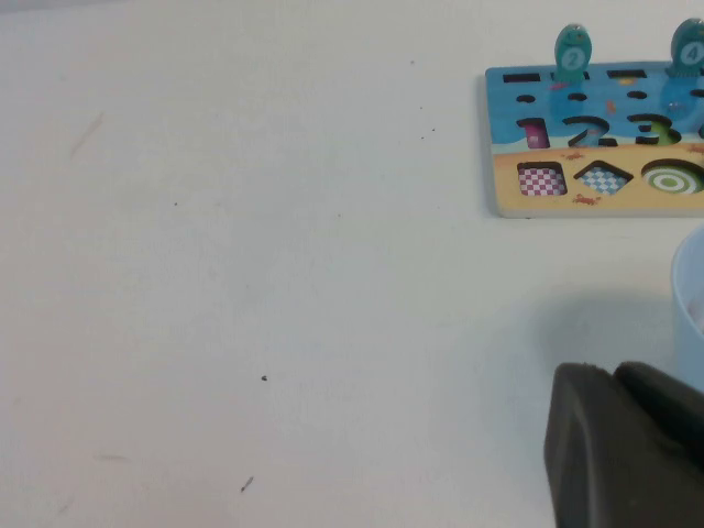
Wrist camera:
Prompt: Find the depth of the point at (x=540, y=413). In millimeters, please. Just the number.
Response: 265

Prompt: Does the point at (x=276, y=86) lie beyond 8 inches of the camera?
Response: yes

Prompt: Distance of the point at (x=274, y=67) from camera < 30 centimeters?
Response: no

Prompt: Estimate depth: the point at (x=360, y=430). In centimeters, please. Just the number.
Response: 26.2

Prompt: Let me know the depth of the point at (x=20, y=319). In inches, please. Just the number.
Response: 12.3

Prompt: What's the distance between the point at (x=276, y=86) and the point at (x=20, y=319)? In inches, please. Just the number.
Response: 9.4

